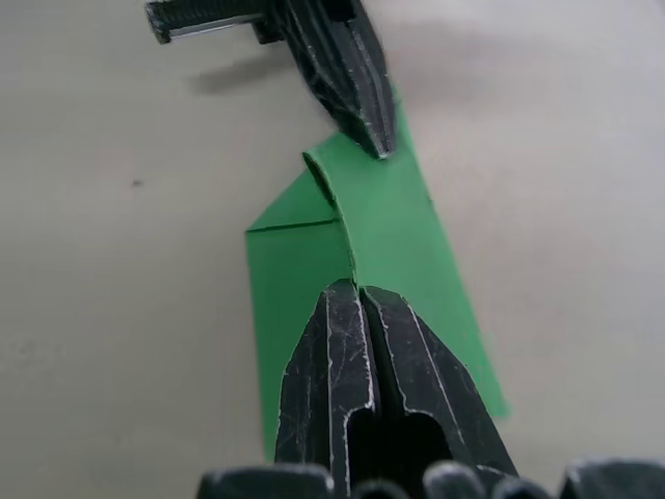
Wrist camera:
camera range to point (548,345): 13.6 cm
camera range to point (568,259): 14.9 cm
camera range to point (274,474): 4.6 cm
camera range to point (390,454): 6.0 cm
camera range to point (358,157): 14.5 cm
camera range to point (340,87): 14.0 cm
